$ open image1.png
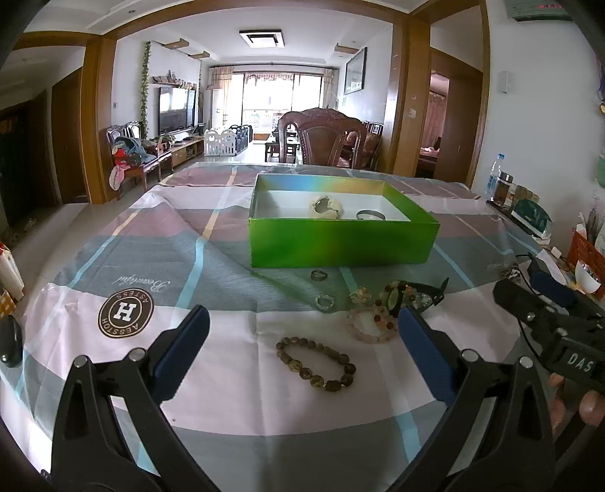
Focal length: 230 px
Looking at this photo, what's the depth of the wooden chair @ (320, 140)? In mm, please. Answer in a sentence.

It's about 1092 mm away.

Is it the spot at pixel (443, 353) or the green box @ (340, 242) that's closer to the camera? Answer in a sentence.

The spot at pixel (443, 353) is closer.

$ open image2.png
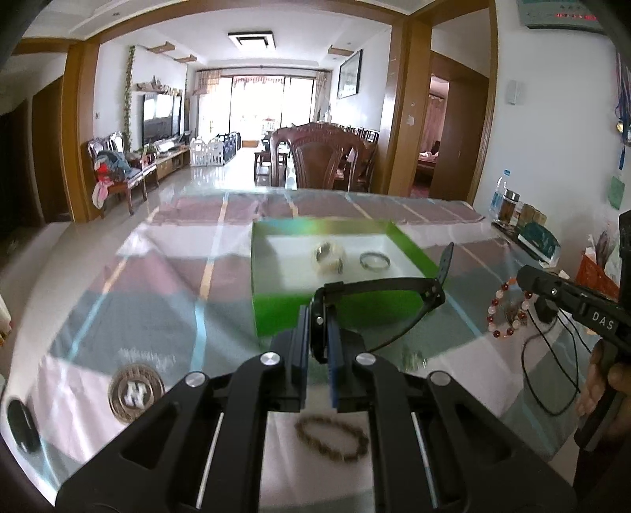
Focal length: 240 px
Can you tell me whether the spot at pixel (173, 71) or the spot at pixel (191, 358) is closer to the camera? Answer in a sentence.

That would be the spot at pixel (191, 358).

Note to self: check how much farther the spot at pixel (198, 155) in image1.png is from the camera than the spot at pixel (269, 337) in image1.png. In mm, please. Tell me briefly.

About 4130 mm.

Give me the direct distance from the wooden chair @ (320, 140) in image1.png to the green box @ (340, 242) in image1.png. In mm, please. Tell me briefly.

Roughly 941 mm in a straight line.

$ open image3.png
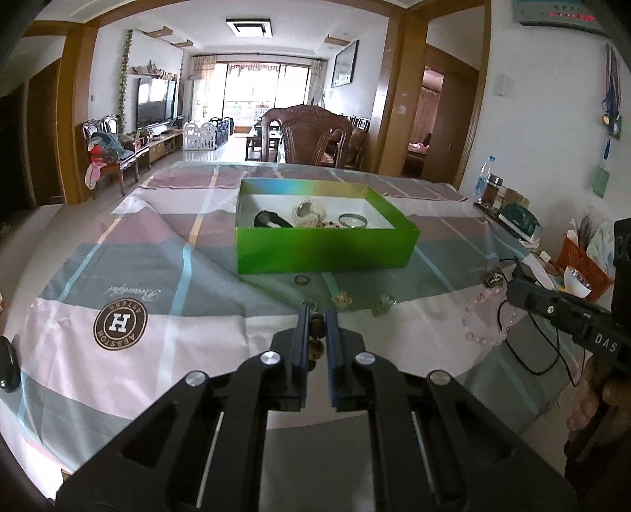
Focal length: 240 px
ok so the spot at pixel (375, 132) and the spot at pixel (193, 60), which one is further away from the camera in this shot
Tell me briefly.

the spot at pixel (193, 60)

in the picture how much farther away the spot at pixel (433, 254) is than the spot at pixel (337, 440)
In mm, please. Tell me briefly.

Roughly 293 mm farther from the camera.

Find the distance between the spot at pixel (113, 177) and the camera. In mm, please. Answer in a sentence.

That's 2408 mm.

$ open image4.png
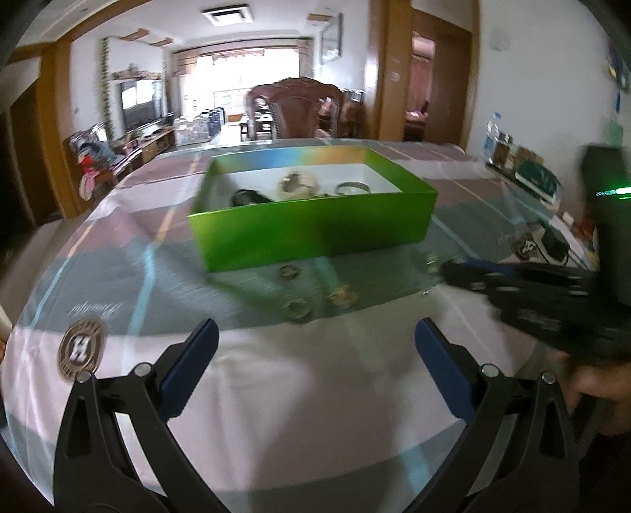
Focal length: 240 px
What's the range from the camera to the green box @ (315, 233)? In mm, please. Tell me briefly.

246 mm or so.

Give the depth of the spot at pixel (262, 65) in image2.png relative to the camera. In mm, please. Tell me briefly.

Somewhere near 4360 mm.

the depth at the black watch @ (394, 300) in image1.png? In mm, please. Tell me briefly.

240 mm, roughly.

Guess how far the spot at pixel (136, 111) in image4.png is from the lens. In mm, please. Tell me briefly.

Estimated at 2903 mm.

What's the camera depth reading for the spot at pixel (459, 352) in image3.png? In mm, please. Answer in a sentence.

The depth is 252 mm.

